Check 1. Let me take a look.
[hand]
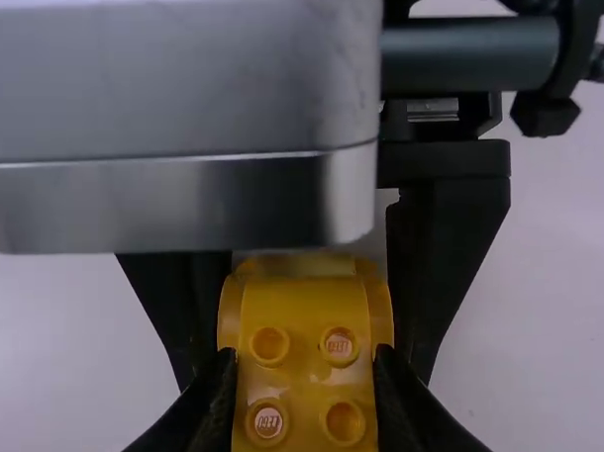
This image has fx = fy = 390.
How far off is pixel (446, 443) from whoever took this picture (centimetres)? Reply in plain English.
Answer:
It's about 5.6cm away.
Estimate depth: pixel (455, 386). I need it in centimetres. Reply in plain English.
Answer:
Depth: 13.6cm.
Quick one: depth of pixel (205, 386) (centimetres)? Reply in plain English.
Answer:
7.4cm or so.
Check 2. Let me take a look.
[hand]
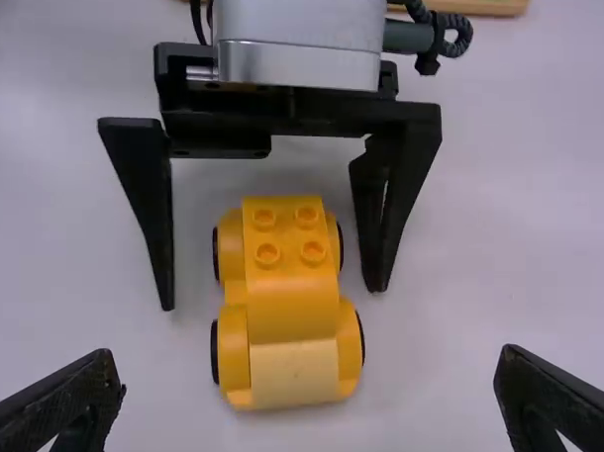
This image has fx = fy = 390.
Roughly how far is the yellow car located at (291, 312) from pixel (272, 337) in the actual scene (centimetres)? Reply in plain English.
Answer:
Approximately 1.2cm.
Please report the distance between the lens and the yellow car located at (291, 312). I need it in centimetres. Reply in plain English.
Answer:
I'd estimate 13.9cm.
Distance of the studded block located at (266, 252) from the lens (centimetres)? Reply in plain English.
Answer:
About 15.0cm.
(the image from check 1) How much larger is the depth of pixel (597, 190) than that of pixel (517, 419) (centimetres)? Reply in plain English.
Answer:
4.3cm more distance.
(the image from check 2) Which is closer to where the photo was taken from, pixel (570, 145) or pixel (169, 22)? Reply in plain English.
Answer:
Pixel (570, 145) is nearer the lens.
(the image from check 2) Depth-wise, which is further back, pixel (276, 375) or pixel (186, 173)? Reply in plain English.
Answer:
Pixel (186, 173).
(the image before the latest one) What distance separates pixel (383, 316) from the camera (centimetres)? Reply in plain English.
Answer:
The camera is 10.0cm from pixel (383, 316).
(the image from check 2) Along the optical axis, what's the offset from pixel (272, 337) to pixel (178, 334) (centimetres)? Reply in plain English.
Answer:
Pixel (178, 334) is farther by 3.9cm.
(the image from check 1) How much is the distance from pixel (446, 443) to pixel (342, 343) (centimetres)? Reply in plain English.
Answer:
That's roughly 3.6cm.
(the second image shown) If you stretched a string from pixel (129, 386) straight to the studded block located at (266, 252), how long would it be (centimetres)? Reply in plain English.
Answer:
My estimate is 8.4cm.
